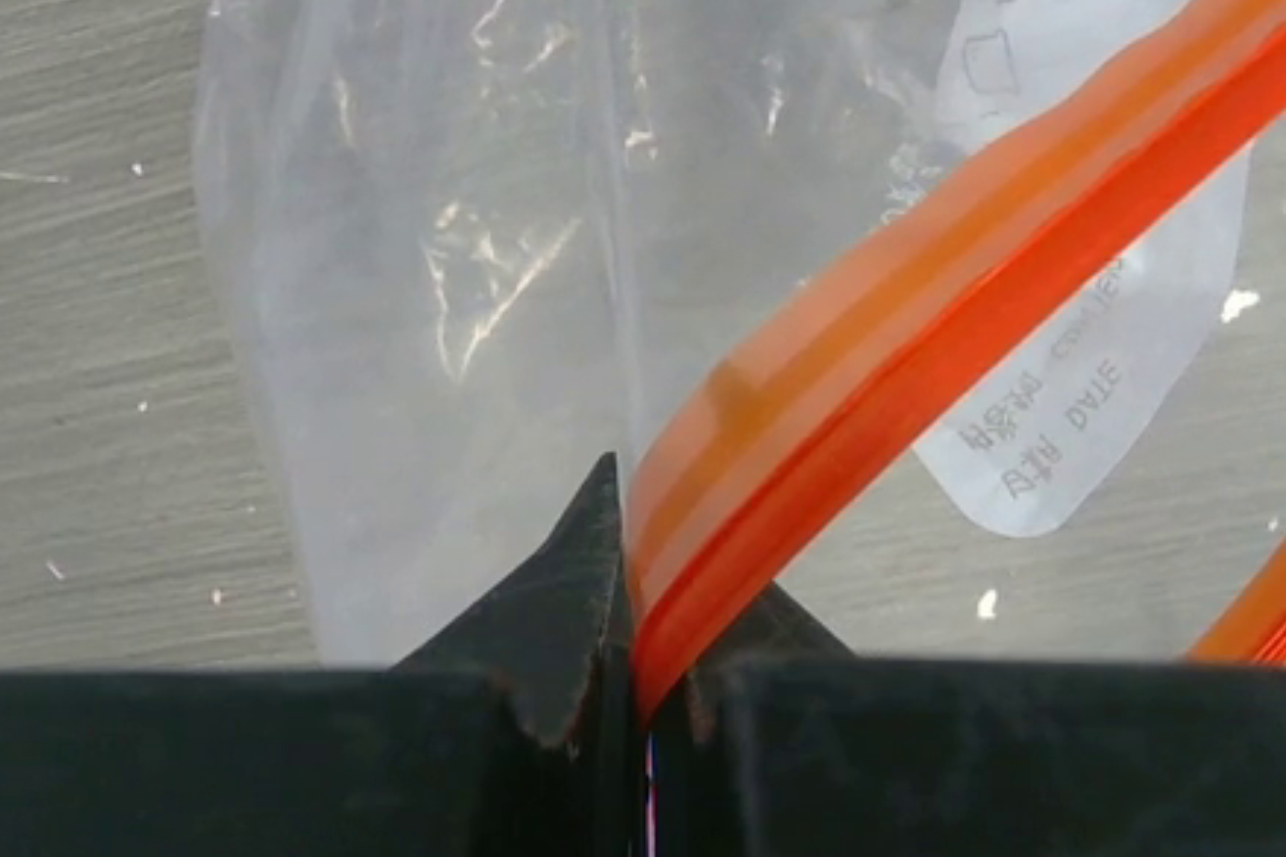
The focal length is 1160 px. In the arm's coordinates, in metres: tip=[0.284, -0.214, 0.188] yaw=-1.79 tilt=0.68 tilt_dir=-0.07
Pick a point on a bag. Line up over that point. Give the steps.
Bag: at (758, 63)
Where the gripper would land: (728, 275)
Error right in the picture ≈ 0.007 m
Error up in the picture ≈ 0.059 m
Picture right, in the arm's axes = (cos(yaw), sin(yaw)) = (cos(-1.79), sin(-1.79)) = (-0.217, -0.976)
Picture up, in the arm's axes = (-sin(yaw), cos(yaw)) = (0.976, -0.217)
Move = error right × picture right + error up × picture up = 0.007 × (-0.217, -0.976) + 0.059 × (0.976, -0.217) = (0.056, -0.020) m
Goal = tip + move = (0.284, -0.214) + (0.056, -0.020) = (0.340, -0.234) m
Distance to move = √(0.056² + (-0.020)²) = 0.059 m
Lined up before the move (within 0.02 m)? 0.059 ≥ 0.02, so no
